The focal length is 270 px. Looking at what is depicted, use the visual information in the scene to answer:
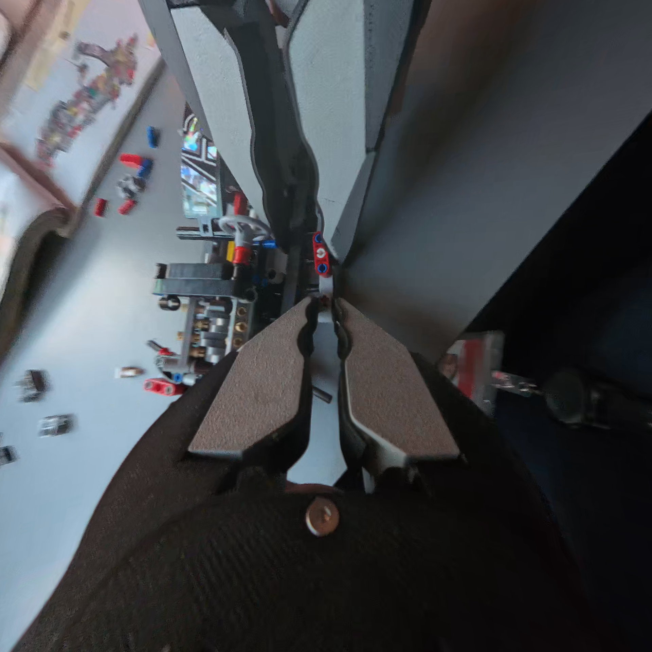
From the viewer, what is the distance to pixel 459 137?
0.148 metres

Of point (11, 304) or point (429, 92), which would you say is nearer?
point (429, 92)

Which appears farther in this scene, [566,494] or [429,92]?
[429,92]

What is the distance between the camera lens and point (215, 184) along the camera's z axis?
14.8cm

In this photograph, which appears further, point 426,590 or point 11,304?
point 11,304

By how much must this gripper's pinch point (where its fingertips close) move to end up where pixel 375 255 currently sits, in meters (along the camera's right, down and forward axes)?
(0.029, -0.025, 0.004)

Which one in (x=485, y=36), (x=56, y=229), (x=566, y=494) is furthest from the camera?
(x=56, y=229)

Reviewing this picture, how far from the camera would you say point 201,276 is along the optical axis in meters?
0.133

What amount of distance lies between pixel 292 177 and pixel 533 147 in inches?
4.82

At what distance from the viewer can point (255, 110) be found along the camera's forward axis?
4.21 inches

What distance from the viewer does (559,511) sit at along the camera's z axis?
0.392ft

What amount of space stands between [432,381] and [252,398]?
0.177 feet

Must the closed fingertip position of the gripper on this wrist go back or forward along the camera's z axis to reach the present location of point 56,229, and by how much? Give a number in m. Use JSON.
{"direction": "forward", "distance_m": 0.093}

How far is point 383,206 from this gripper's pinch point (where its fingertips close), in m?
0.064

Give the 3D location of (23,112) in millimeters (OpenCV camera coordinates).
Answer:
(-322, -228, 292)

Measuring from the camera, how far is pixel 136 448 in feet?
0.213

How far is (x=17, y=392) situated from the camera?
0.248 m

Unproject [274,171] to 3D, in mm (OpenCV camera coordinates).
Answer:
(-25, -75, 132)

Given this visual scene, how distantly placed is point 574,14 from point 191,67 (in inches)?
7.28

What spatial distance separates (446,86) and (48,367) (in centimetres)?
36.3

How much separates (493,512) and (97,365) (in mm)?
272

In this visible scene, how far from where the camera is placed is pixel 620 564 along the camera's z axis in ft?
0.333

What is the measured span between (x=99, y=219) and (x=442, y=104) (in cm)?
27.9

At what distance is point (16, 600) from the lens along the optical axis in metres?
0.215

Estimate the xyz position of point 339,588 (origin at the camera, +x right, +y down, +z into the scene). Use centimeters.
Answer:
(0.2, 4.0, 4.2)

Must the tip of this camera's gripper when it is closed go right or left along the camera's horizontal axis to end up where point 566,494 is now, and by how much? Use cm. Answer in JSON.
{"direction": "right", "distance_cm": 10.4}

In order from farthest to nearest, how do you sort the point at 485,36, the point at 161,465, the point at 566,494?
the point at 485,36 → the point at 566,494 → the point at 161,465
